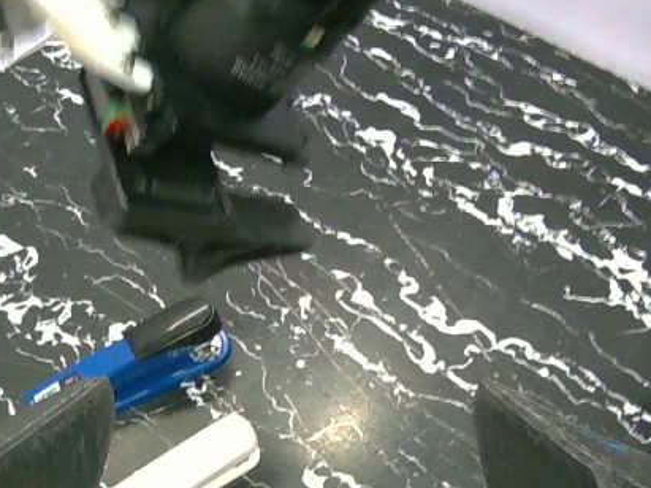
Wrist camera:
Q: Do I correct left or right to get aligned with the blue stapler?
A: left
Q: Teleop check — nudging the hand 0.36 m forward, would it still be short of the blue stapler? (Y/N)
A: N
